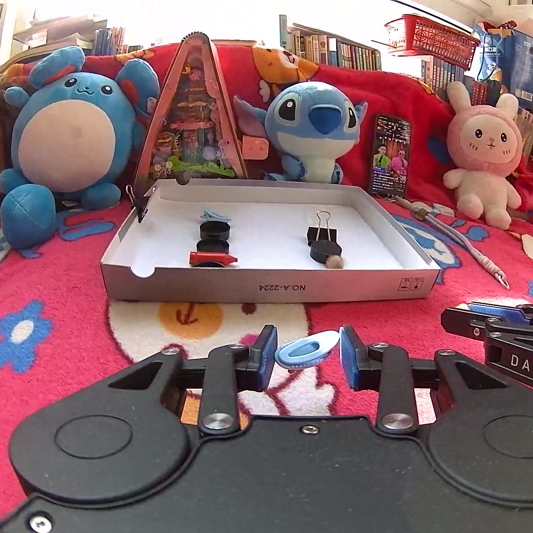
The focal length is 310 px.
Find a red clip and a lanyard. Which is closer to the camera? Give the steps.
Red clip: at (212, 258), depth ≈ 27.4 cm
Lanyard: at (459, 242), depth ≈ 41.6 cm
Compare the depths: 27.4 < 41.6
Closer to the camera: red clip
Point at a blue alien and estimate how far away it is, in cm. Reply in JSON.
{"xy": [311, 122], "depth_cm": 39.5}
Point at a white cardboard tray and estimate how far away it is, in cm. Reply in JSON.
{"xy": [270, 284], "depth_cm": 23.6}
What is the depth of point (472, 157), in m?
0.517
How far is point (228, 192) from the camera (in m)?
0.413
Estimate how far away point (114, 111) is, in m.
0.315
